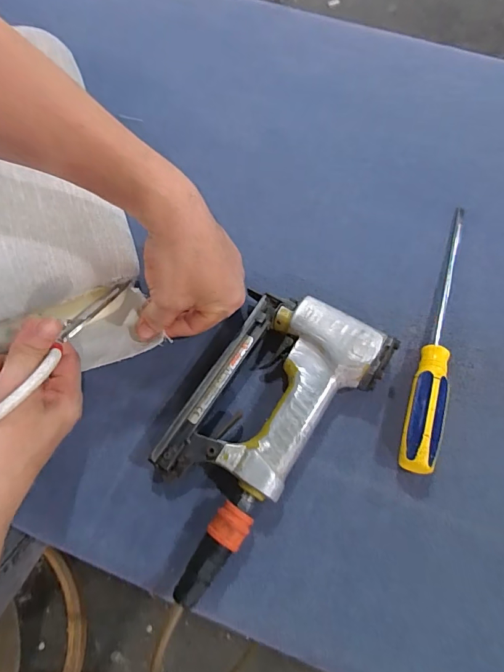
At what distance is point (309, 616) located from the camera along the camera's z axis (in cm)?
30.0

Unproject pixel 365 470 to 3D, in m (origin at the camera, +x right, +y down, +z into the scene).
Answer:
(0.095, 0.112, 0.341)

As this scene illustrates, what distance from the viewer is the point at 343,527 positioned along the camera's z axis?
0.322m

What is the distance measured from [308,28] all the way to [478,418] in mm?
592

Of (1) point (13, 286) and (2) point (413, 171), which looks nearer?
(1) point (13, 286)

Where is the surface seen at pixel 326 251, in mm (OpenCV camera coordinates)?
(78, -88, 430)

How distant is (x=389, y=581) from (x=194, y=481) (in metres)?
0.166

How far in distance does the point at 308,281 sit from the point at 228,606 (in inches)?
11.39

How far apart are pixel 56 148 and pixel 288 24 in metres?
0.527

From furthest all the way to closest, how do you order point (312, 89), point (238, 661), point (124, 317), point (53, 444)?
1. point (238, 661)
2. point (312, 89)
3. point (124, 317)
4. point (53, 444)

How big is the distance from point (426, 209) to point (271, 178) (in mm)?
177

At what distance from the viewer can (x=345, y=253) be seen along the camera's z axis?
429mm

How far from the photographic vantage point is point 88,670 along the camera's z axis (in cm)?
85.4

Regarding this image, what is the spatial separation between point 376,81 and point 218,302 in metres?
0.416

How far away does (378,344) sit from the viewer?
343 mm

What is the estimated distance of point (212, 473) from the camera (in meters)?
0.341

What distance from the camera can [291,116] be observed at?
517 mm

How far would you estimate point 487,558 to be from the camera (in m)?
0.313

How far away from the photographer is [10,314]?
366 mm

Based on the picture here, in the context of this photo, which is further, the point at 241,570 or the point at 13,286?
the point at 13,286

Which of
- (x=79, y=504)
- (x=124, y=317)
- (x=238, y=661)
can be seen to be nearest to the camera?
(x=79, y=504)

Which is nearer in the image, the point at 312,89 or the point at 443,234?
the point at 443,234

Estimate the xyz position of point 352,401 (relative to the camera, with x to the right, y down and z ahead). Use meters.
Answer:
(0.089, 0.058, 0.365)
